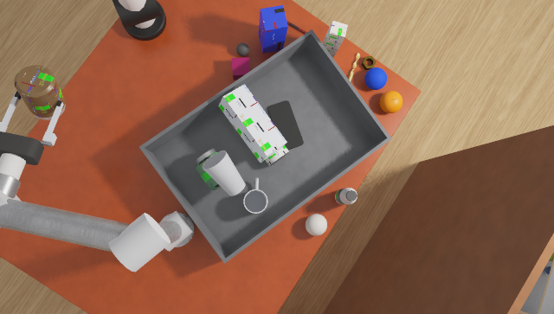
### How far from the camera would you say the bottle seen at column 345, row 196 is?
1.37 meters.

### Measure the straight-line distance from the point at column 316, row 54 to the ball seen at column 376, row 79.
0.20 meters.

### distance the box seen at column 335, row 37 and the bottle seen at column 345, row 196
0.46 meters.

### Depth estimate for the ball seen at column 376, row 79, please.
1.46 meters.

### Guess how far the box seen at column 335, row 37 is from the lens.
1.35 meters.

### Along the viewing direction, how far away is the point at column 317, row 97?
1.51 meters.

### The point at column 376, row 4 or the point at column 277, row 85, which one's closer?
The point at column 277, row 85.

